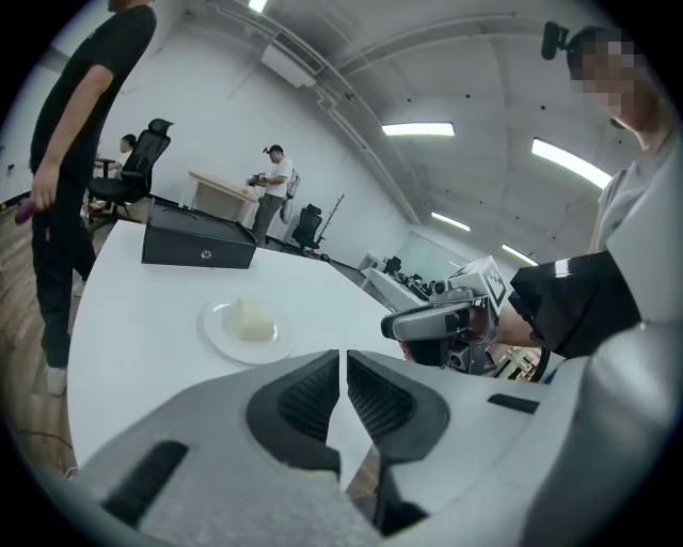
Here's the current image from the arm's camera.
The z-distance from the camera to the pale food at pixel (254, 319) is 23 cm.
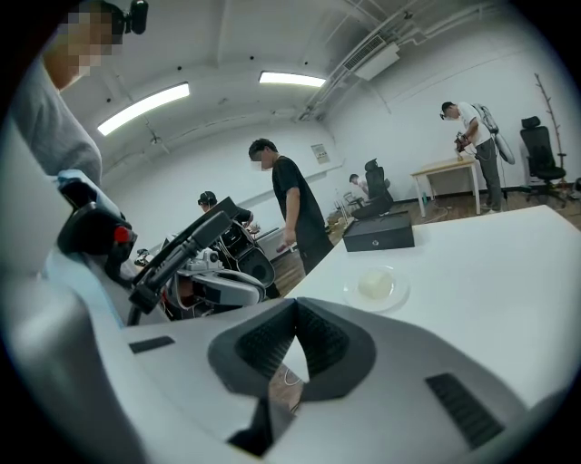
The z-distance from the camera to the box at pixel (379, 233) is 38 cm.
